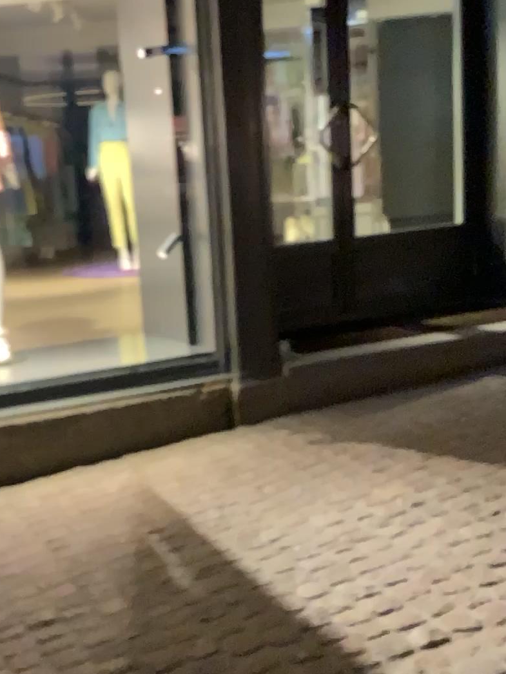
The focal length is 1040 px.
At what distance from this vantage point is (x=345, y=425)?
15.2ft

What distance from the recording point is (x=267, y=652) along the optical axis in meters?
2.76

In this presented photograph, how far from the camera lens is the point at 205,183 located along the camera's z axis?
480 cm

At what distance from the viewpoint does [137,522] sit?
3.80 metres

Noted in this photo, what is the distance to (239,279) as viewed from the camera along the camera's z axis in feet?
15.8

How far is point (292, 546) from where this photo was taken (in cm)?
344

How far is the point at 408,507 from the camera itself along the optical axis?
144 inches

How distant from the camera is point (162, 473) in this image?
4.31 m

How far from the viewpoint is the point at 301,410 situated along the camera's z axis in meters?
5.01
